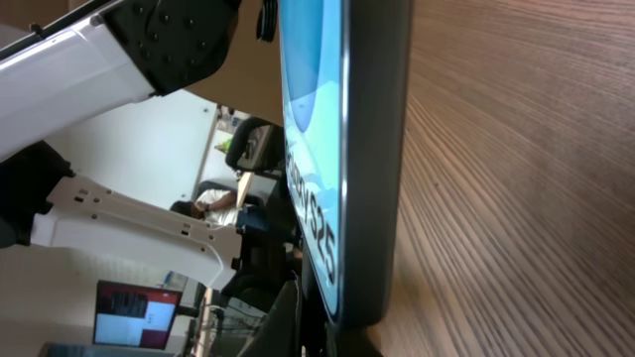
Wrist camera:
**Question:** Estimate how far from the lens point (139,60) is.
**Answer:** 196 millimeters

**Question:** How far away does point (44,97) sit from the point where this was shot?
**Answer:** 212 millimeters

**Question:** Okay, point (489,83) versus point (32,297): which one's closer to the camera?
**Answer:** Point (489,83)

**Question:** Depth difference? point (232,209) vs. point (567,289).
**Answer:** 2138 millimeters

**Question:** Straight-line distance, point (44,97) to point (232,209)?
**Answer:** 2183 millimeters

**Question:** Give the depth of point (139,78) relative to the camera.
**Answer:** 203 millimeters

